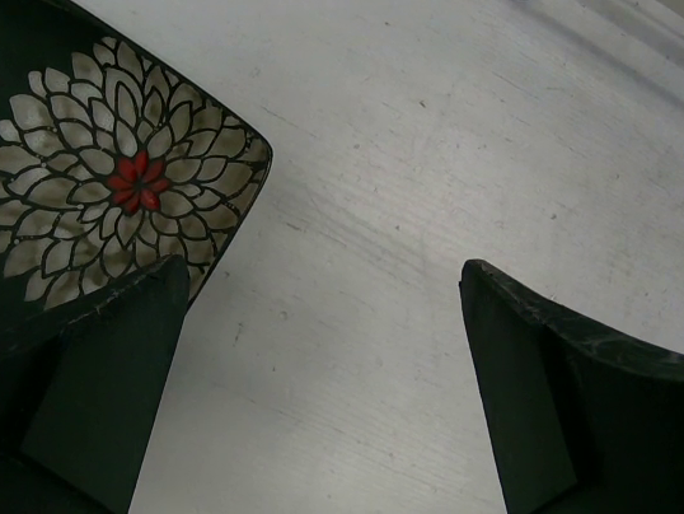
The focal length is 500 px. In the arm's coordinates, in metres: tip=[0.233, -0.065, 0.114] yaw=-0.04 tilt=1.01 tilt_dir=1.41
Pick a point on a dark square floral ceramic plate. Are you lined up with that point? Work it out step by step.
Dark square floral ceramic plate: at (97, 164)
Going straight down, the gripper lands at: (294, 269)
Gap right in the image ≈ -0.094 m
Gap up in the image ≈ 0.049 m
Image right, in the arm's axes = (cos(yaw), sin(yaw)) = (cos(-0.04), sin(-0.04)) = (0.999, -0.040)
Image up, in the arm's axes = (-sin(yaw), cos(yaw)) = (0.040, 0.999)
Move = gap right * image right + gap up * image up = -0.094 * (0.999, -0.040) + 0.049 * (0.040, 0.999) = (-0.092, 0.053) m
New position = tip + move = (0.233, -0.065) + (-0.092, 0.053) = (0.141, -0.012) m
Distance to move = sqrt((-0.092)^2 + 0.053^2) = 0.106 m
Lined up (within 0.02 m)? 0.106 >= 0.02, so no
